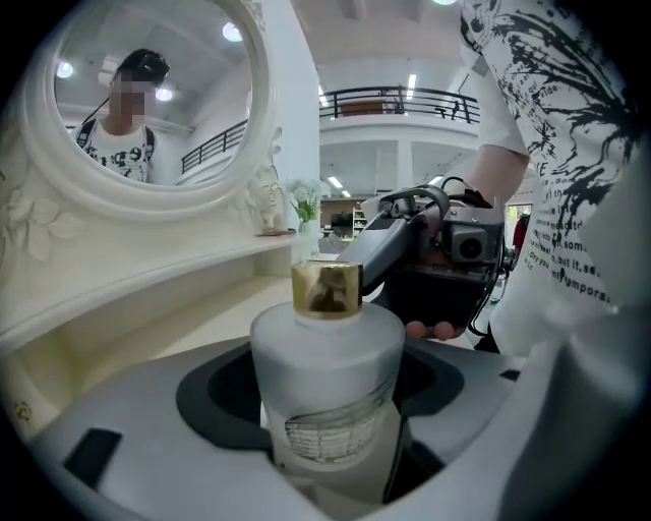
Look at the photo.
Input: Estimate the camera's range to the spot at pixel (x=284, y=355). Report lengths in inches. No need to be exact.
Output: 3 in.
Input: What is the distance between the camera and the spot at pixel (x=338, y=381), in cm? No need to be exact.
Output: Depth: 6 cm.
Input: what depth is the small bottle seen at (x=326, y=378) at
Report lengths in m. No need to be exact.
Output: Maybe 0.06 m.
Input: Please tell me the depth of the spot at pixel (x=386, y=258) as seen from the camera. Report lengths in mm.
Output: Looks like 101 mm.
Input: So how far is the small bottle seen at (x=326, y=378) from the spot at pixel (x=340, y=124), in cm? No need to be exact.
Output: They're about 350 cm apart.
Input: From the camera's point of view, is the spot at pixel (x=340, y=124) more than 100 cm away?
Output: Yes
